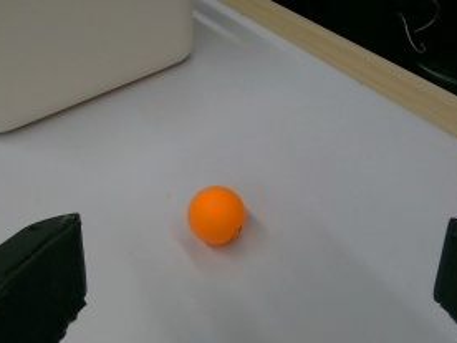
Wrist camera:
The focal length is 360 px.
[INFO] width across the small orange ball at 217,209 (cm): 3.7
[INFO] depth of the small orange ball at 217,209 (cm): 23.1
